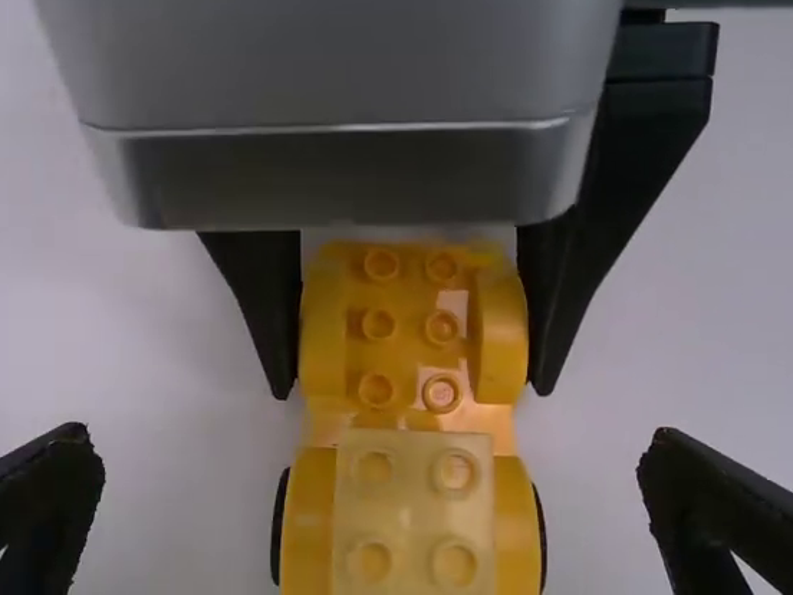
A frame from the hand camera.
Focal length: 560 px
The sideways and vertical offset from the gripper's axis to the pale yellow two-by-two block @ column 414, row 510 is 0.9 cm right and 2.3 cm down.
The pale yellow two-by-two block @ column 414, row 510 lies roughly 2.6 cm from the fingertips.
